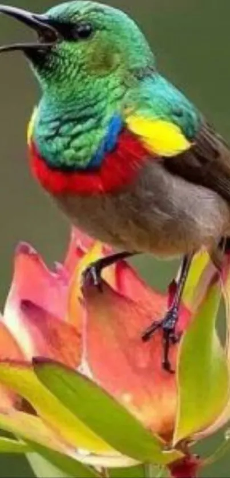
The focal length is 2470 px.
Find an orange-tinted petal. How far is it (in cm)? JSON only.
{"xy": [130, 356], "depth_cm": 46.1}
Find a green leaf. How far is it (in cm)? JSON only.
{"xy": [103, 414], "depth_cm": 43.8}
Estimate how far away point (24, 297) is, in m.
0.47
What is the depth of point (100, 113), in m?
0.57
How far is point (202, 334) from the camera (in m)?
0.45
